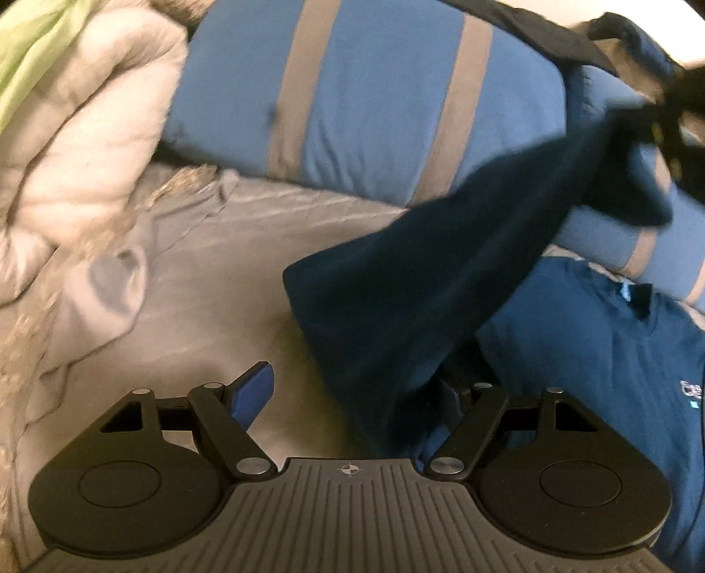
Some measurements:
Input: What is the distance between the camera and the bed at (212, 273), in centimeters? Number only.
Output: 28
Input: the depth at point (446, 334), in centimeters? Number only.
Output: 12
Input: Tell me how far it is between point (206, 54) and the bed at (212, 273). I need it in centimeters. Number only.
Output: 31
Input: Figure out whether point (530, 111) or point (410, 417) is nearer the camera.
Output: point (410, 417)
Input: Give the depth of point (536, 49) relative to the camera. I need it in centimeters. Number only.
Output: 32
